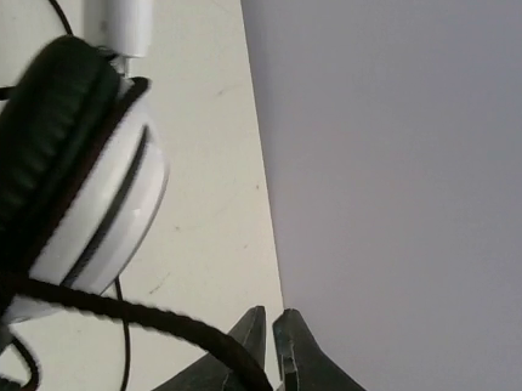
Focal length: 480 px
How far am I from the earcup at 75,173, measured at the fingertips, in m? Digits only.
0.072
